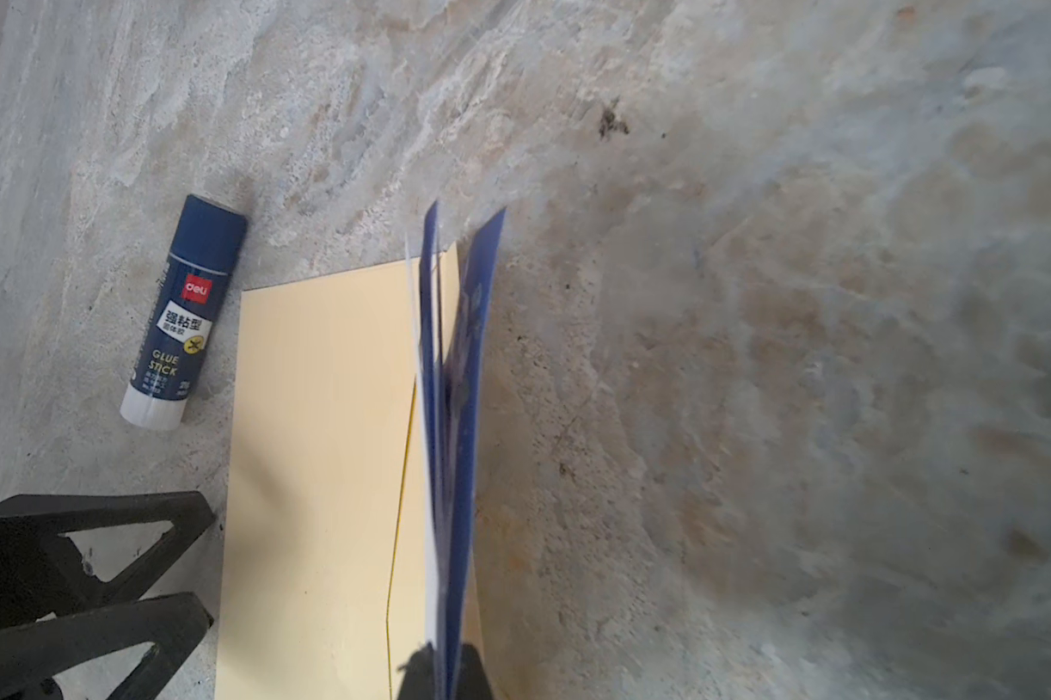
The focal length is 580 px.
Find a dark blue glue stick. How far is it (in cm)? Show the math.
Location: (206, 241)
Opposite edges: (145, 428), (219, 207)
Span in the image = √((219 - 145)² + (428 - 207)²) = 233 px
Physical span ≈ 9.6 cm
Distance from the camera = focal length × physical span / span in the image = 580 × 9.6 / 233 = 23.9 cm
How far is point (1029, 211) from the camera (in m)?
0.110
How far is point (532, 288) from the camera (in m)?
0.171
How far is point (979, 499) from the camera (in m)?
0.109
